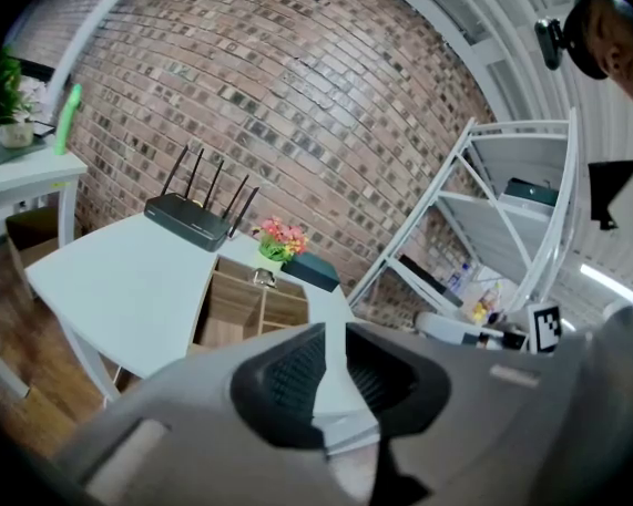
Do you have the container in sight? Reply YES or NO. YES
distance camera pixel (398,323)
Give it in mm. 1134 mm
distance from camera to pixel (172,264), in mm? 317 mm
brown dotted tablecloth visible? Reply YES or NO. NO
